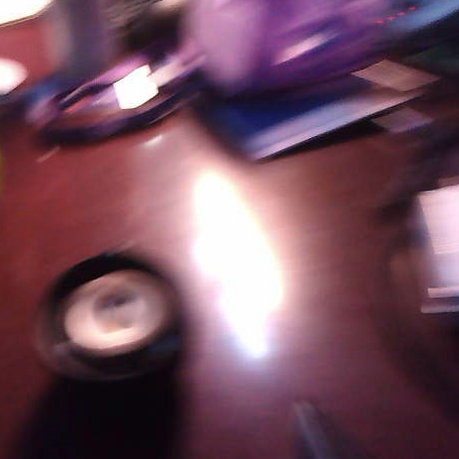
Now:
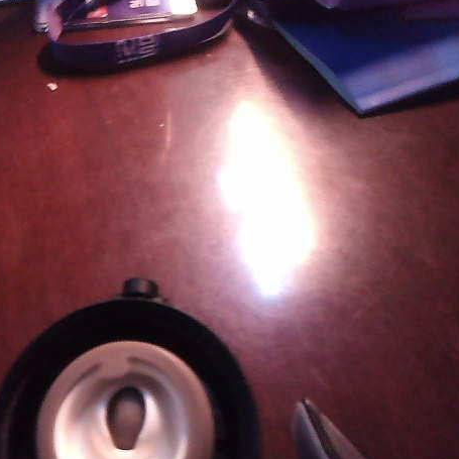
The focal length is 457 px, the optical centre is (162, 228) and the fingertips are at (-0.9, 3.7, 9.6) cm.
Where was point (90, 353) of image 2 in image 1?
[93, 282]
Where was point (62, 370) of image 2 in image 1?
[77, 293]
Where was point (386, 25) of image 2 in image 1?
[278, 103]
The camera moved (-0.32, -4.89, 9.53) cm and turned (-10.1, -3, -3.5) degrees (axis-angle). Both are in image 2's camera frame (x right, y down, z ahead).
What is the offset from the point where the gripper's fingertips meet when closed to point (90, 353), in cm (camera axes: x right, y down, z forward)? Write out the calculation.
Same point in image 1: (93, 282)
Lens distortion: small
With the camera's turn undone = (93, 282) rotated by (10.1, 3, 3.5) degrees = (117, 198)
Shift in y = 198 - 353 = -155 px
Pixels from centre = 198 - 228 = -30 px
Depth = (focal length * move down - pixels from centre * move ahead) / shift = (457 * (-4.89) - (-30) * 9.53) / (-155) = (-2234.73 - (-285.9)) / (-155) = -1948.83 / (-155) = 12.6 cm
Right of the camera = (x - centre x) * depth / focal length = (90 - 162) * 12.6 / 457 = -2.0 cm
Down from the camera = (y - centre y) * depth / focal length = (353 - 228) * 12.6 / 457 = 3.4 cm
Offset = (right, down, depth) - fingertips = (-2.0, 3.4, 12.6) - (-0.9, 3.7, 9.6) = (-1.1, -0.3, 3.0) cm
Is that point where the fingertips would close? no
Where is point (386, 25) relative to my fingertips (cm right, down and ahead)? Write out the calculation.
Same point in image 1: (278, 103)
Lens distortion: small
With the camera's turn undone = (278, 103) rotated by (10.1, 3, 3.5) degrees = (323, 17)
Shift in x = 323 - 386 = -63 px
Pixels from centre = 323 - 162 = 161 px
Depth = (focal length * move right - pixels from centre * move ahead) / shift = (457 * (-0.32) - 161 * 9.53) / (-63) = (-146.24 - 1534.33) / (-63) = -1680.57 / (-63) = 26.7 cm
Right of the camera = (x - centre x) * depth / focal length = (386 - 162) * 26.7 / 457 = 13.1 cm
Down from the camera = (y - centre y) * depth / focal length = (25 - 228) * 26.7 / 457 = -11.9 cm
Offset = (right, down, depth) - fingertips = (13.1, -11.9, 26.7) - (-0.9, 3.7, 9.6) = (14.0, -15.6, 17.1) cm
Is that point where the fingertips would close? no
